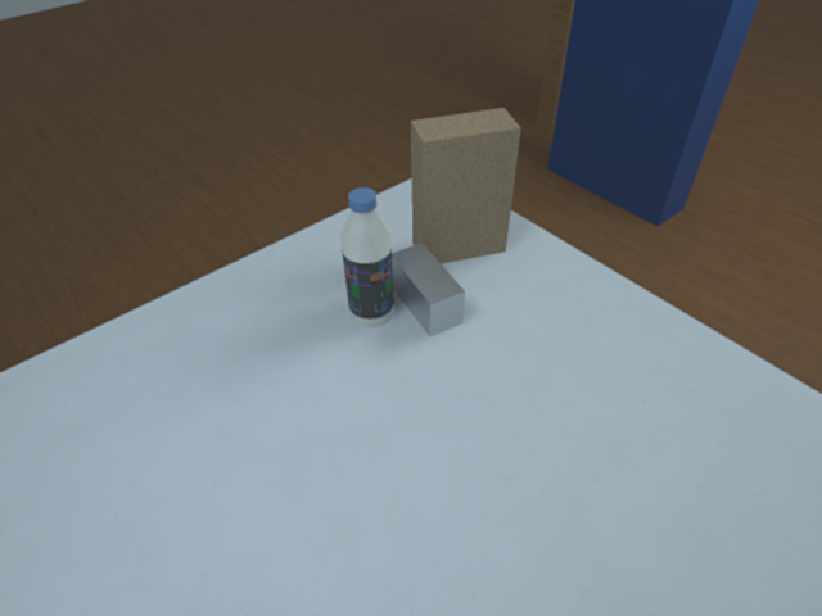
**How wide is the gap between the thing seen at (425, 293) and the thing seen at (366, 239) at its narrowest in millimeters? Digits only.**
14

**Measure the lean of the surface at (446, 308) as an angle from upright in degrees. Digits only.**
0

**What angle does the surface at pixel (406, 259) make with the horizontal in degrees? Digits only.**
1

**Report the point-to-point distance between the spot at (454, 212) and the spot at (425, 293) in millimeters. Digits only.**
133

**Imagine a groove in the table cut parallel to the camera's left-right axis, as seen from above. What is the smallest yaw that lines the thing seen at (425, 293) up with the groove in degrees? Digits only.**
62

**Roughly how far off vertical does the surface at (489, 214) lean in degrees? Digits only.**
0

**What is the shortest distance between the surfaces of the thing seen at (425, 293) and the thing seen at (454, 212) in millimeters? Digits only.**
16

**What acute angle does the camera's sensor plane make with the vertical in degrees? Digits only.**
44

